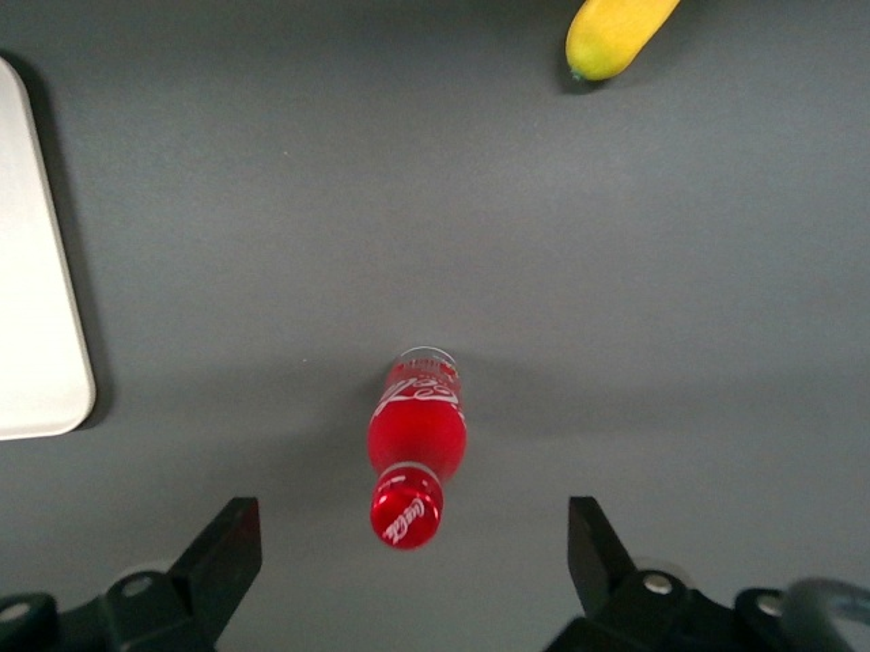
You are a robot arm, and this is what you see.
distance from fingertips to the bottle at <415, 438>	0.075 m
